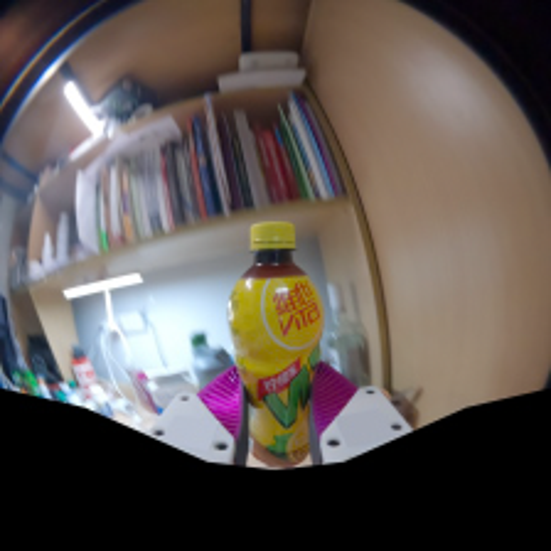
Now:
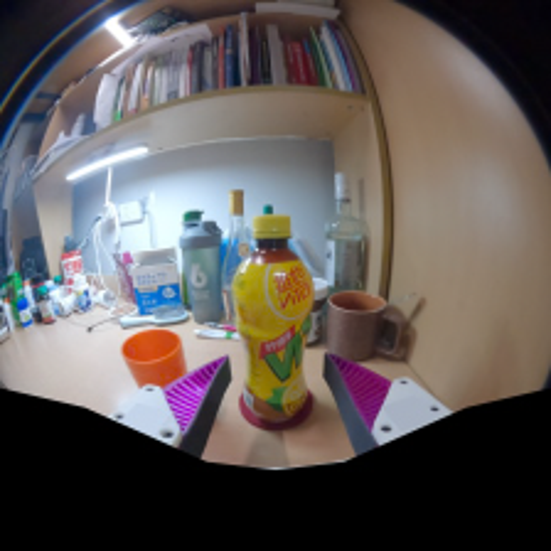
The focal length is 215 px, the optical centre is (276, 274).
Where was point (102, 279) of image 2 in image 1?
[116, 386]
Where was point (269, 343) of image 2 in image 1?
moved
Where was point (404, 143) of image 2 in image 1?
[390, 250]
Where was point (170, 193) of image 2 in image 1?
[170, 306]
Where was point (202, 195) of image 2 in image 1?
[202, 307]
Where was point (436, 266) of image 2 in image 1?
[429, 364]
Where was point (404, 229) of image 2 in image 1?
[398, 332]
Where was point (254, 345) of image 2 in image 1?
moved
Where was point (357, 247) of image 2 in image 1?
[358, 350]
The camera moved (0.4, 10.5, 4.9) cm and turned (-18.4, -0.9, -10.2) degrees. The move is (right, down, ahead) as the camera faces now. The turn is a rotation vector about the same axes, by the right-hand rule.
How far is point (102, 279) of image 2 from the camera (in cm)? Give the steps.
Same point in image 1: (116, 386)
Lens distortion: too large to triangulate
Depth ≈ 57.0 cm
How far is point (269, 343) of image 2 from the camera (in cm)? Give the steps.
Same point in image 1: it moved, so can't triangulate
Depth ≈ 14.9 cm
